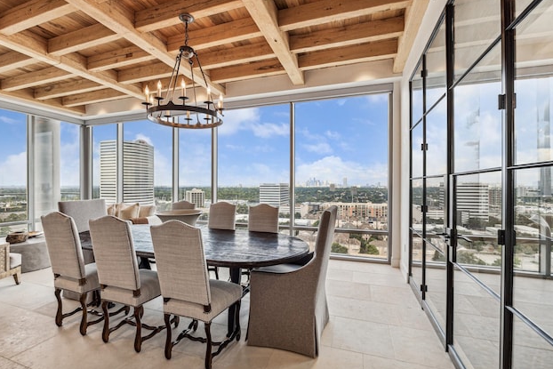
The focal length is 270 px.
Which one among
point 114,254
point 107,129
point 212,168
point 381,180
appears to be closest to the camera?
point 114,254

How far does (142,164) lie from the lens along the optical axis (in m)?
6.17

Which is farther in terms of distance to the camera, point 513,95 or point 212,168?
point 212,168

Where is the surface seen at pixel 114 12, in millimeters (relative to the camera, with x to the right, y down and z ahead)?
(-1514, -1602, 2477)

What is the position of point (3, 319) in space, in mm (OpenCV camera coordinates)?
(-2673, 1320, 2576)

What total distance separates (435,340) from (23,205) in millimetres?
7284

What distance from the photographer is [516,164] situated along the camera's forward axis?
1.23m

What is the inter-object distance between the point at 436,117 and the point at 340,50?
72.5 inches

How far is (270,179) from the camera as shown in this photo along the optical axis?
4.99 metres

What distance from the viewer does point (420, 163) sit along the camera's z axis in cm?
300

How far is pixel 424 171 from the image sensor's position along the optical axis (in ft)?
9.31

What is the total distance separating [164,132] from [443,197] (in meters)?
5.43

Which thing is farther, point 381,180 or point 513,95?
point 381,180

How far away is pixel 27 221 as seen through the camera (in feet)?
17.8

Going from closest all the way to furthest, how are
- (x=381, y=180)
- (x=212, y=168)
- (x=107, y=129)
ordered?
(x=381, y=180) < (x=212, y=168) < (x=107, y=129)

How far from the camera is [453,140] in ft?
6.69

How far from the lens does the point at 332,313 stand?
2727mm

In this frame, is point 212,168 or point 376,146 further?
point 212,168

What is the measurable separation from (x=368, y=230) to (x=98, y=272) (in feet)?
12.3

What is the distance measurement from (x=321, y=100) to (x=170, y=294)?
3813 mm

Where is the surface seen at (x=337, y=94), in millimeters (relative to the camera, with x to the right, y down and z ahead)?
(1004, -1485, 4421)

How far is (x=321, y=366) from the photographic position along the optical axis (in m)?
1.91

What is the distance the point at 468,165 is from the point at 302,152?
312 cm
